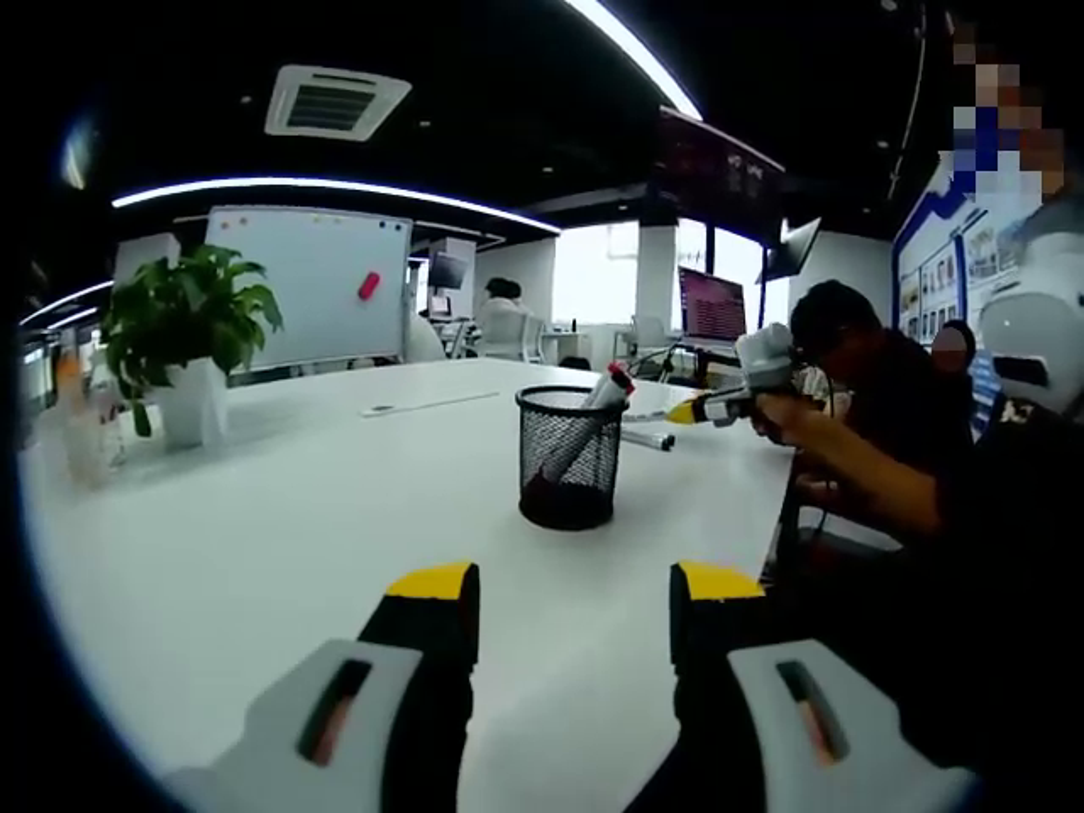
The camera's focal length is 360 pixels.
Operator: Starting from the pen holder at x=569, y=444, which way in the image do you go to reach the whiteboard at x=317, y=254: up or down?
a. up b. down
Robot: a. up
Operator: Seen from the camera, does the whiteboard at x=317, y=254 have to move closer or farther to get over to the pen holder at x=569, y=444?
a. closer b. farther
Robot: a. closer
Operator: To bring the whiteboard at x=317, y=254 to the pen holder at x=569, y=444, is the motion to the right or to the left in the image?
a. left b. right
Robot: b. right
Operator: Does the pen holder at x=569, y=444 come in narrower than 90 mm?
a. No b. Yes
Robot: b. Yes
